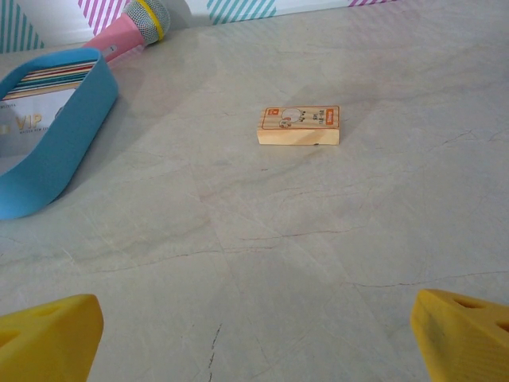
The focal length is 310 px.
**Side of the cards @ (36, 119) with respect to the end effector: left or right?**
left

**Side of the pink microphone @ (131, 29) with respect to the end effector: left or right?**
left

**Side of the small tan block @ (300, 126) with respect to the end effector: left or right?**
right

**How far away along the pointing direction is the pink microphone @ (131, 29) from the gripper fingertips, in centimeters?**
about 34.7 centimeters

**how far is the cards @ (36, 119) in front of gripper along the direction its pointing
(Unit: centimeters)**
about 21.0 centimeters

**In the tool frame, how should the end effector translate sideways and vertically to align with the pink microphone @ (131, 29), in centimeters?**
14.5 centimeters left, then 8.4 centimeters up

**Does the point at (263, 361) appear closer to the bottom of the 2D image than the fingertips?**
yes

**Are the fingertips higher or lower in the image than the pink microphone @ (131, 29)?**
lower

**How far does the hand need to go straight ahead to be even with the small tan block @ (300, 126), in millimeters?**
about 160 millimeters

